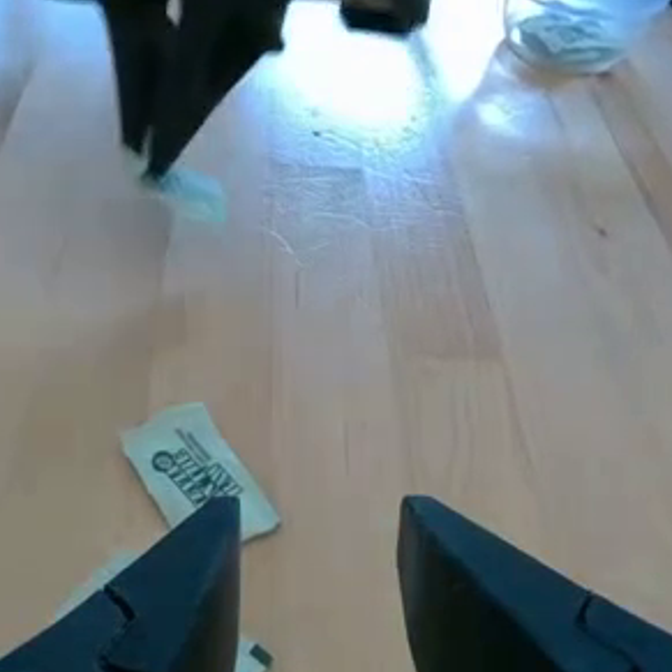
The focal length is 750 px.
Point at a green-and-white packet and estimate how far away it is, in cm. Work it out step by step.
Location: (188, 465)
Endpoints: (158, 508), (236, 455)
Size in pixels = sqrt((236 - 158)^2 + (508 - 455)^2) = 94 px
Actual size ≈ 3.5 cm
Depth = focal length * actual size / size in pixels = 750 * 3.5 / 94 = 27.9 cm
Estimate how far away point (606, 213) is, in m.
0.372
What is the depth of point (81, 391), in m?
0.290
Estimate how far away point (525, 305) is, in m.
0.328
